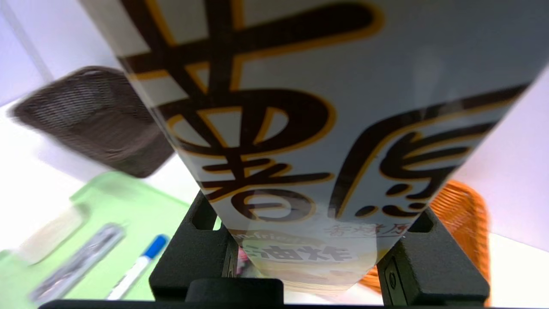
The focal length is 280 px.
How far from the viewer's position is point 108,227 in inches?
17.01

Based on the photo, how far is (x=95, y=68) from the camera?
0.588 metres

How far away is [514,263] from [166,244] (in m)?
0.512

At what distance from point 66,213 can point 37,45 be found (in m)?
0.449

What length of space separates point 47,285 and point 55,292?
20 millimetres

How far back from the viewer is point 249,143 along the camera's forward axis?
0.067 meters

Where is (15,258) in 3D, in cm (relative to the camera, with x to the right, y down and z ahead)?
(-37.8, 14.8, 40.0)

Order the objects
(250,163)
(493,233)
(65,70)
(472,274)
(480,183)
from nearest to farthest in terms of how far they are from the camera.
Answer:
(250,163) < (472,274) < (480,183) < (493,233) < (65,70)

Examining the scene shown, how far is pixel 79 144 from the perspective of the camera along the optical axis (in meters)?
0.450

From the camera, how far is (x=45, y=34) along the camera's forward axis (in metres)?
0.602

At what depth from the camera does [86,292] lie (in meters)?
0.365

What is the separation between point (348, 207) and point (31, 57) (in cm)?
90.4

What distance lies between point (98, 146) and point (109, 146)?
23 mm

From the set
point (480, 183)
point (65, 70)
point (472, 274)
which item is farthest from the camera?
point (65, 70)

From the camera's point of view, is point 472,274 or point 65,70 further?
point 65,70

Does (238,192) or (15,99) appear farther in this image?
(15,99)

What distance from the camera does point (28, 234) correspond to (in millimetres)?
428

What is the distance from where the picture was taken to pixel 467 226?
355mm

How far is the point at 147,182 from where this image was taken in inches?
20.09

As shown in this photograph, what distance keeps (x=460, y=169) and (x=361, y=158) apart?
0.401 m

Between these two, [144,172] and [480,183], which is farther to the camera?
[144,172]

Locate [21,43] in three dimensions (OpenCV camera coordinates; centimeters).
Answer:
(-61.3, -27.2, 66.3)

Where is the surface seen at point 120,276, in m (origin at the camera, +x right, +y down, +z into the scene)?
(-0.216, 0.165, 0.381)
